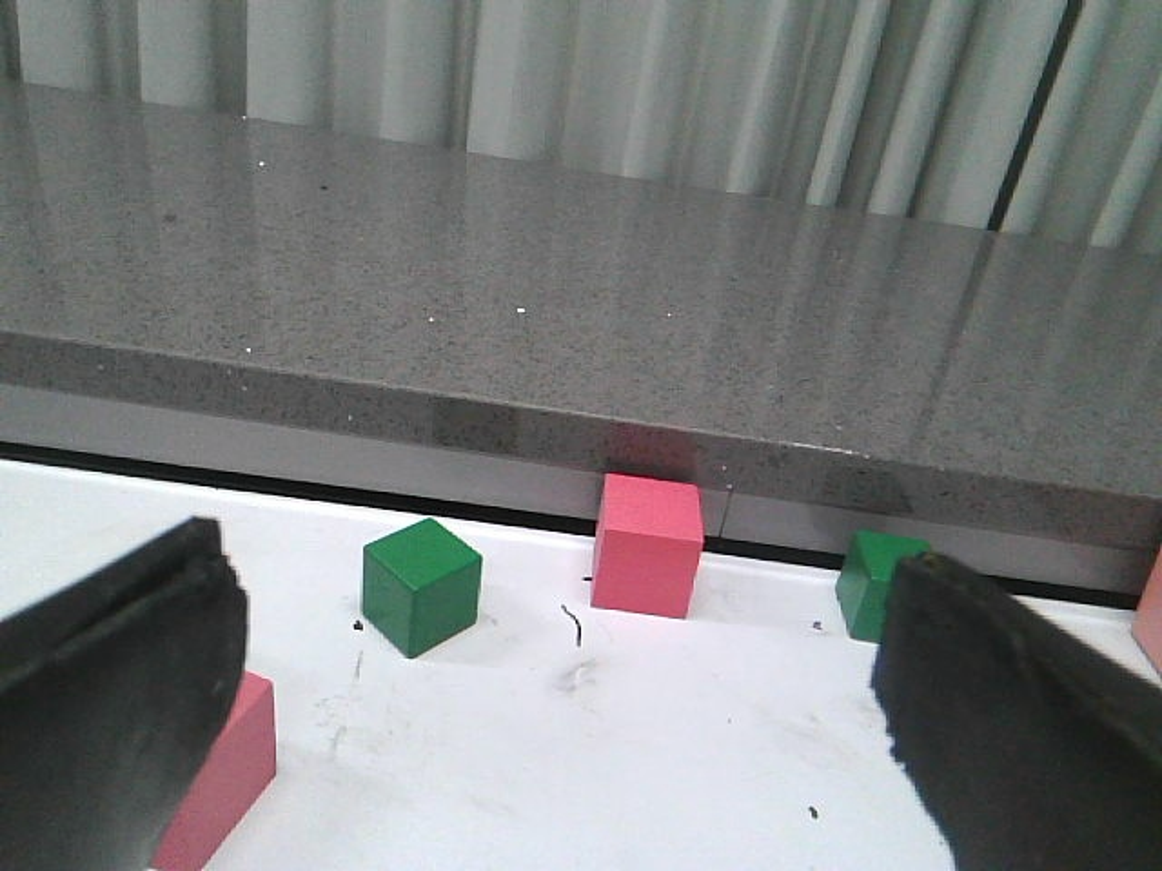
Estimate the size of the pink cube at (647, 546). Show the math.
True size ~ 8.1 cm
Opposite edges: (639, 612), (657, 481)
Size in pixels = sqrt((657 - 639)**2 + (612 - 481)**2) = 132 px
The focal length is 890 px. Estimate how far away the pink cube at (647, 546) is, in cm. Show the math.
Distance from the camera = focal length * true size / size in pixels = 890 * 8.1 / 132 = 54.6 cm
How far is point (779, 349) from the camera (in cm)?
69.8
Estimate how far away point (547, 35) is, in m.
1.073
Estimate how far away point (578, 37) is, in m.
1.110
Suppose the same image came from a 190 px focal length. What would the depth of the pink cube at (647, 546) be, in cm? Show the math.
Distance from the camera = focal length * true size / size in pixels = 190 * 8.1 / 132 = 11.7 cm
